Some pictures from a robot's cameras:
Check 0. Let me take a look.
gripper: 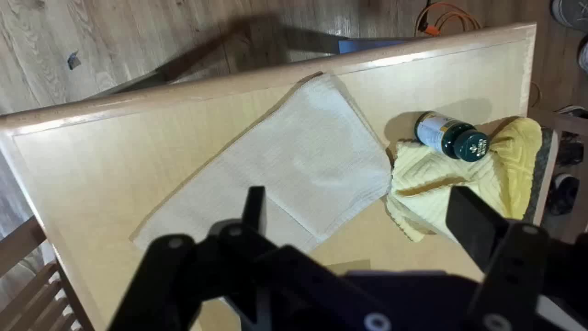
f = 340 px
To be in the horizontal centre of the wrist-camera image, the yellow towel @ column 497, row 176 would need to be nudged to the left.
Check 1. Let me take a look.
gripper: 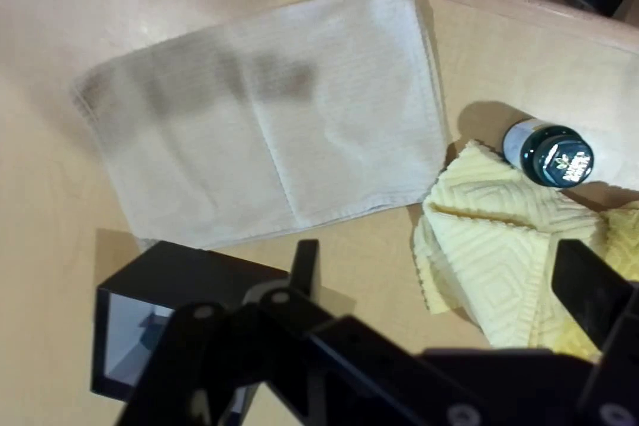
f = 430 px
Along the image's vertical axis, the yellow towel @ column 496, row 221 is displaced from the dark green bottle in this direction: down.
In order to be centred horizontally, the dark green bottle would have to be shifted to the left.
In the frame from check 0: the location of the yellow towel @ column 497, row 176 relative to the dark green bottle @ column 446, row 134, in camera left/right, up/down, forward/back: 3.7 inches right, 2.2 inches down and 1.8 inches forward
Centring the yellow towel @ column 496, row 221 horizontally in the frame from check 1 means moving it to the left.
